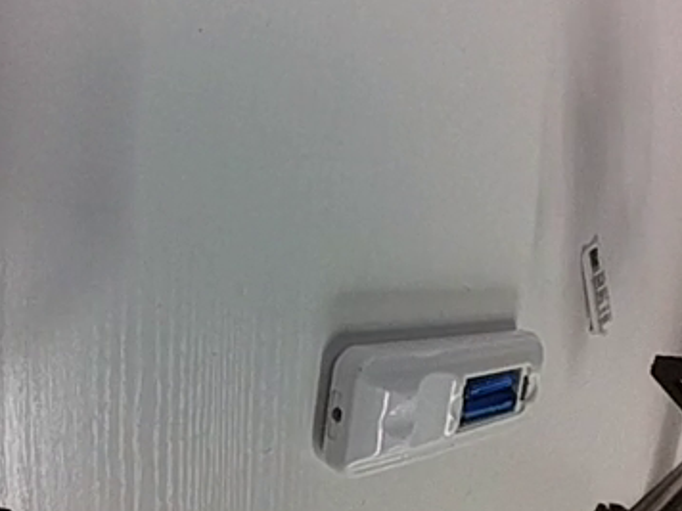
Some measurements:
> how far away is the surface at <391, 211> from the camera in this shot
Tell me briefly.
I'd estimate 246 mm.
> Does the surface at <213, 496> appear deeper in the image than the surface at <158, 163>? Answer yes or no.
Yes.
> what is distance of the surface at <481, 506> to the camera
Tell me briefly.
Depth: 328 mm.
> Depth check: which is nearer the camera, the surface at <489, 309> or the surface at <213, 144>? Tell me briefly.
The surface at <213, 144> sits closer.
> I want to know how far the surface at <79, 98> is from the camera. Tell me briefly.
It's about 158 mm away.
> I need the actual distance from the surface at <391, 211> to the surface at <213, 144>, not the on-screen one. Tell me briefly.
It comes to 82 mm.
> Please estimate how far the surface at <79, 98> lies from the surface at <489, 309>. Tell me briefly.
They're about 210 mm apart.
